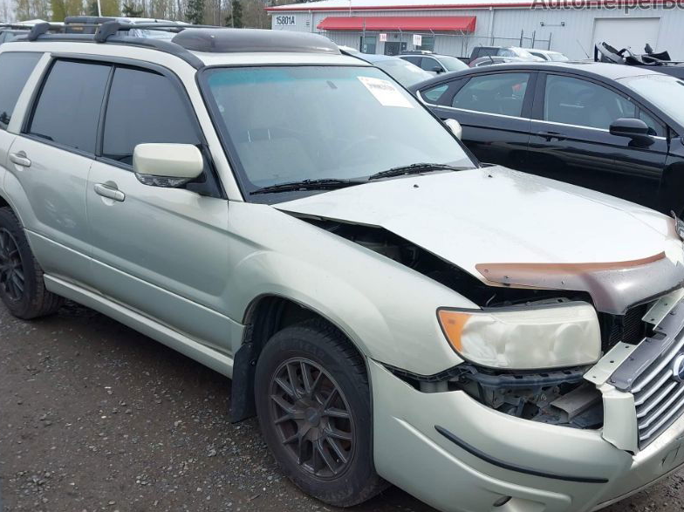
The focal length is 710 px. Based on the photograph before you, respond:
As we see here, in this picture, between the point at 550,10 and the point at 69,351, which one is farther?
the point at 550,10

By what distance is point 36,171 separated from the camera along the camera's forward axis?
13.6 ft

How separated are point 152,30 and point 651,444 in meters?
3.52

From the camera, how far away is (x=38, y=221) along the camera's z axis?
4.21 metres

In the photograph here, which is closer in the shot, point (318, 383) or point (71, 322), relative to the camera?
point (318, 383)

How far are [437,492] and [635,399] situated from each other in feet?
2.39

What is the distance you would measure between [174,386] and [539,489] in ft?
7.40

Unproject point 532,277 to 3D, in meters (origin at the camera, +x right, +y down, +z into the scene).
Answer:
(0.64, 0.07, 2.41)

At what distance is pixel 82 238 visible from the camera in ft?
12.8

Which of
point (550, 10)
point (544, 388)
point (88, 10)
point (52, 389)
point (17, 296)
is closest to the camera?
point (544, 388)

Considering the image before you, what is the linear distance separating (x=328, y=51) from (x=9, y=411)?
2.56 m

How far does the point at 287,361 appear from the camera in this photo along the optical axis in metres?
2.85

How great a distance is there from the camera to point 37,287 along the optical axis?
4.48 meters

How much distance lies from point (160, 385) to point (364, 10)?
129 feet

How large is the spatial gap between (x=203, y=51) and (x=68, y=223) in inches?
48.9

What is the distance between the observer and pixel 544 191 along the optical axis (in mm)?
3357

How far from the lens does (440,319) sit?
92.1 inches

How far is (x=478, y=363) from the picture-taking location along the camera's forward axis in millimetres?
2271

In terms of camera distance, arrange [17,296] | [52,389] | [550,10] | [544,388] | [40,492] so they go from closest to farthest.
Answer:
1. [544,388]
2. [40,492]
3. [52,389]
4. [17,296]
5. [550,10]

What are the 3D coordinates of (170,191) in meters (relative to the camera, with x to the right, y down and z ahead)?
(-0.80, -0.30, 3.33)

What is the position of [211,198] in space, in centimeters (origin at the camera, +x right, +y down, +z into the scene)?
(-57, -25, 315)

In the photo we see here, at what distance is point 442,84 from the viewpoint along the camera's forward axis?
7448mm

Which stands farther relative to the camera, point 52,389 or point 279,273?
point 52,389
